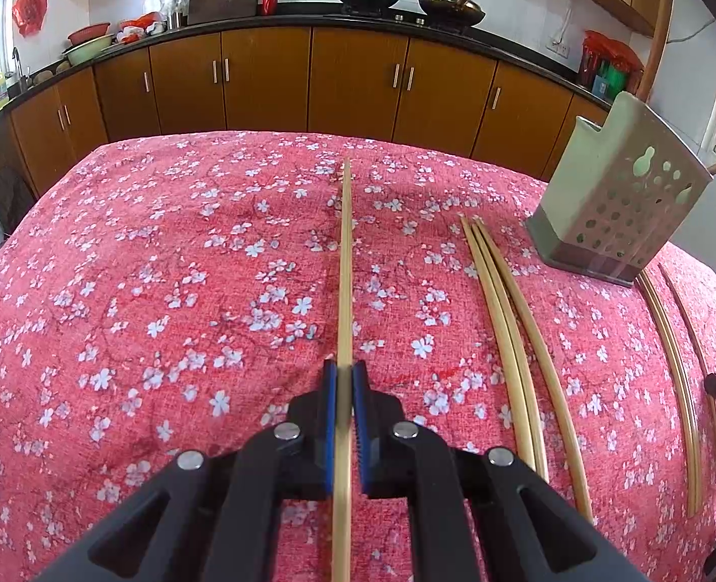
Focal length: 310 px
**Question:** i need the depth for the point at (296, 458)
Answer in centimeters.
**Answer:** 7.0 centimetres

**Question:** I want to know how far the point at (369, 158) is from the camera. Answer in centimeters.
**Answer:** 25.5 centimetres

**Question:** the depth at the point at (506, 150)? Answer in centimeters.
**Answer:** 122.7 centimetres

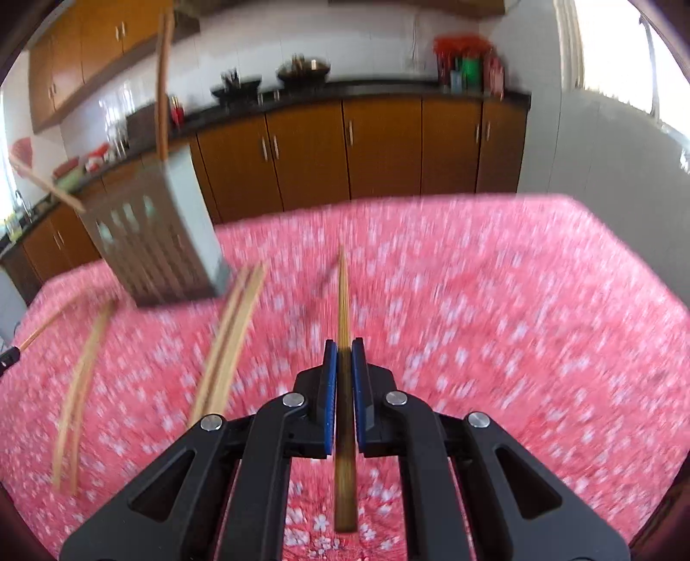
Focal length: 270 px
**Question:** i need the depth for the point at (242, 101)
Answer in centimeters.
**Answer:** 117.3 centimetres

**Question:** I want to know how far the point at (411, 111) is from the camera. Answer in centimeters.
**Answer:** 112.7 centimetres

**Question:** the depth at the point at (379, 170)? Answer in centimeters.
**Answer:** 133.8 centimetres

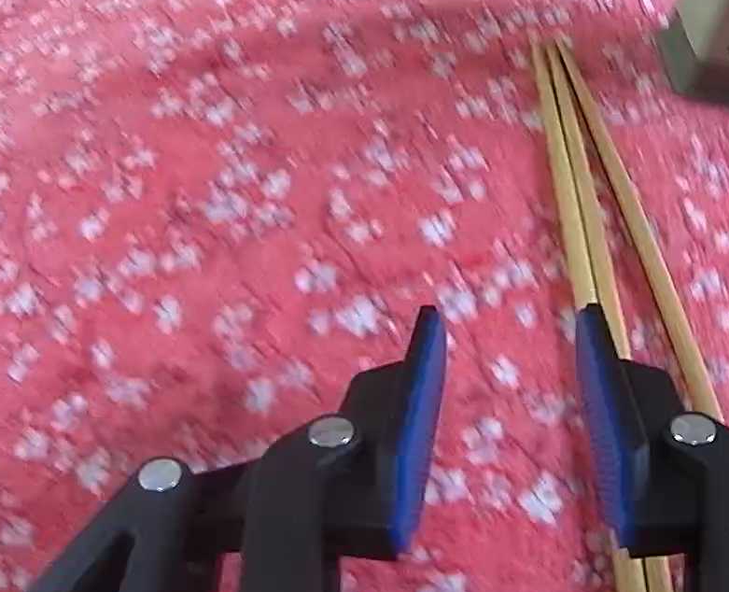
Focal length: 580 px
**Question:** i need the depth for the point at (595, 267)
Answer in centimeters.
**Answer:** 17.1 centimetres

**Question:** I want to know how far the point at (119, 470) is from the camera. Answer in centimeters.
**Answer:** 15.5 centimetres

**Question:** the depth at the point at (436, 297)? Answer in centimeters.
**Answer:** 17.6 centimetres

